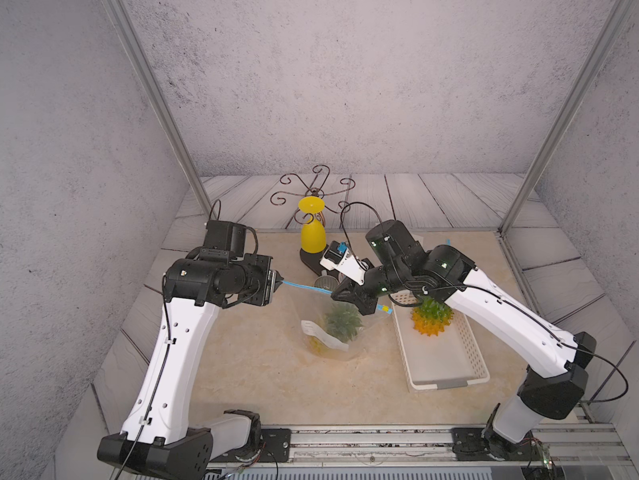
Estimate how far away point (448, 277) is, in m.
0.458
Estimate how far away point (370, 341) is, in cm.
93.4
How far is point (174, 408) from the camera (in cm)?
38.1
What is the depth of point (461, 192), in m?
1.143
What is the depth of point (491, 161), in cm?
104.0
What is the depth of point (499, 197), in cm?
116.1
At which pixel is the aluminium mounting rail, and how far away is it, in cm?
(330, 446), 75.9 cm
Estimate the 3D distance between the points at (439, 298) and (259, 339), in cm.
65.2
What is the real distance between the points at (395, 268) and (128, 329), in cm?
68.9
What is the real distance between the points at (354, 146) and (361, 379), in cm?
72.5
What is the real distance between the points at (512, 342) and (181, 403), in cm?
47.2
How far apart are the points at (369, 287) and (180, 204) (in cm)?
77.3
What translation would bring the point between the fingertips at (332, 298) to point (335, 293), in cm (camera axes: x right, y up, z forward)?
0.8, 1.4, -2.1
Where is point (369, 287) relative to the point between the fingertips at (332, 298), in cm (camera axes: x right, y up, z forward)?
7.4, 3.3, -8.1
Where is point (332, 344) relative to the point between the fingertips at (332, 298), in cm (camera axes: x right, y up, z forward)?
-0.4, -13.0, 10.6
